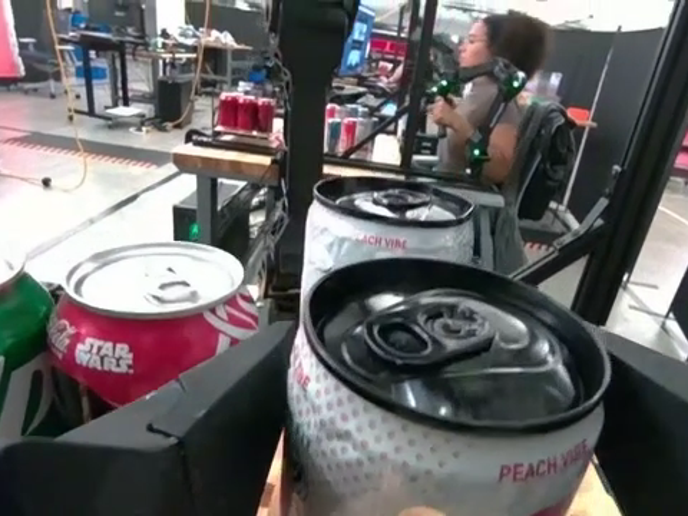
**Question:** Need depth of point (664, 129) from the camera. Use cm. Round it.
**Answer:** Close to 43 centimeters.

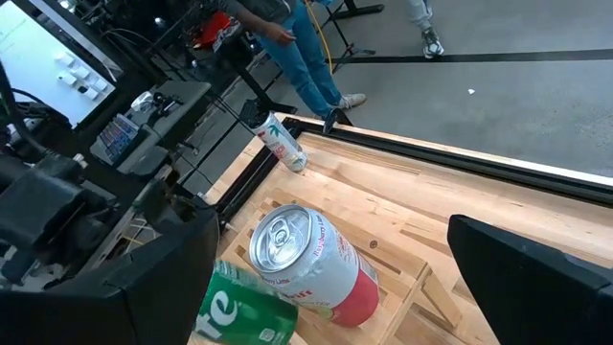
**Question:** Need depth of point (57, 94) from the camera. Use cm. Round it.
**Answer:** Close to 252 centimeters.

